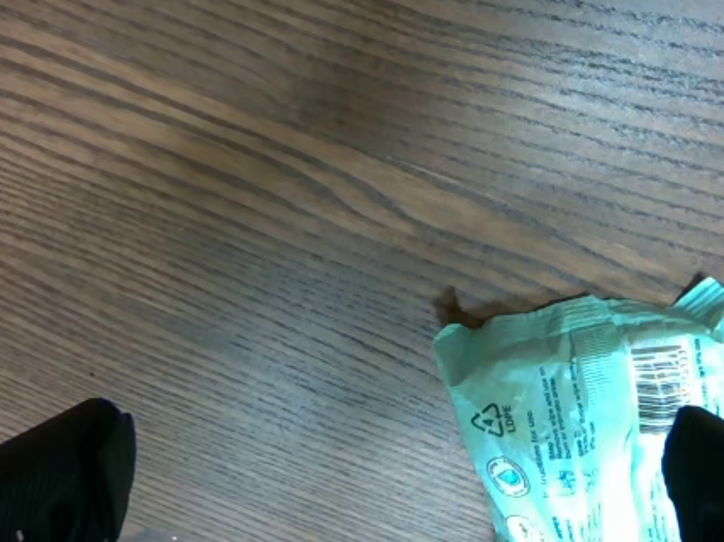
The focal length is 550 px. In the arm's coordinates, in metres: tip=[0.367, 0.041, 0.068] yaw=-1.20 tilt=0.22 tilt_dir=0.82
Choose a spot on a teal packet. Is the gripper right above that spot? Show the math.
Teal packet: pixel (590, 415)
Spot straight below the gripper: (408, 287)
Error right in the picture ≈ 0.051 m
Error up in the picture ≈ -0.025 m
Picture right, in the arm's axes = (cos(yaw), sin(yaw)) = (cos(-1.20), sin(-1.20)) = (0.362, -0.932)
Picture up, in the arm's axes = (-sin(yaw), cos(yaw)) = (0.932, 0.362)
Move = error right × picture right + error up × picture up = 0.051 × (0.362, -0.932) + (-0.025) × (0.932, 0.362) = (-0.005, -0.057) m
Target = tip + move = (0.367, 0.041) + (-0.005, -0.057) = (0.362, -0.016) m
Distance to move = √((-0.005)² + (-0.057)²) = 0.057 m
Lined up (within 0.02 m)? 0.057 ≥ 0.02, so no
